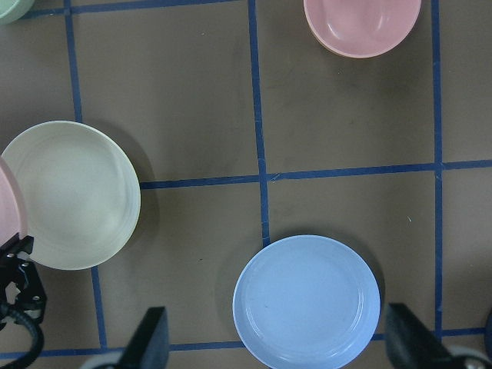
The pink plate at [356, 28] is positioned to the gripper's right.
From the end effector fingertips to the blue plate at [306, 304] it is 376 millimeters.
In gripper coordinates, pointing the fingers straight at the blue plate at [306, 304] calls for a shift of 71 millimeters right and 146 millimeters down.
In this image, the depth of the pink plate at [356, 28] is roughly 465 millimeters.
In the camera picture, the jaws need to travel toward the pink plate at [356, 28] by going up.
